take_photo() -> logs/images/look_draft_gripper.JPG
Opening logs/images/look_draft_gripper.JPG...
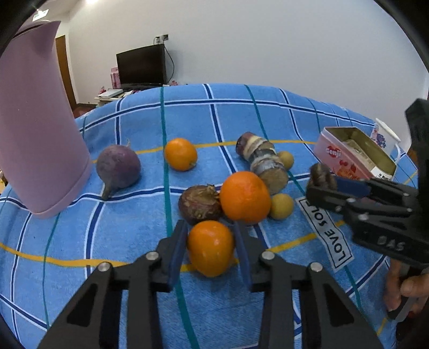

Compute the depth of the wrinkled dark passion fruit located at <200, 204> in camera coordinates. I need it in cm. 13.7 cm from the camera.
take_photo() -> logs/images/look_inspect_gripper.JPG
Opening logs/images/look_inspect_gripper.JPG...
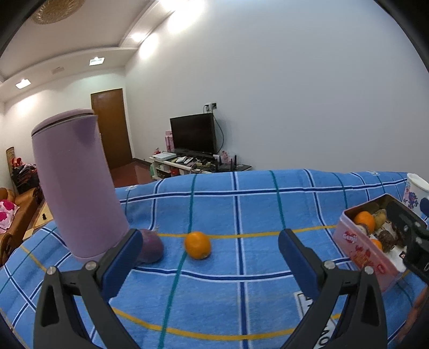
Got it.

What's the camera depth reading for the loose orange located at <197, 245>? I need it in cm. I'd estimate 20.7 cm.
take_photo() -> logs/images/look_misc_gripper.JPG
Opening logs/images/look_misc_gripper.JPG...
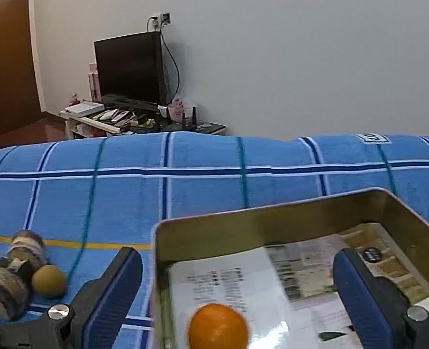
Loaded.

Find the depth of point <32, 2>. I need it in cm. Looks like 318.8 cm.
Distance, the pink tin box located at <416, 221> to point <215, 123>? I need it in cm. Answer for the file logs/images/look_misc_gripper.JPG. ~151.5 cm
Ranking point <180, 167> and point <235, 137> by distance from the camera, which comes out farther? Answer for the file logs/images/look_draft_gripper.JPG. Point <235, 137> is the more distant one.
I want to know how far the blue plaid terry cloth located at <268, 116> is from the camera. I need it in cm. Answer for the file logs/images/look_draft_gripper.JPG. Maybe 25.9 cm.
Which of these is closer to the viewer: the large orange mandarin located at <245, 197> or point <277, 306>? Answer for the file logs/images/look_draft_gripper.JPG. Point <277, 306> is in front.
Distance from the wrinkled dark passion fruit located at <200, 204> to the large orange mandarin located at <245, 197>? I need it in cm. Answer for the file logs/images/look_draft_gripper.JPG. 3.8 cm or so.
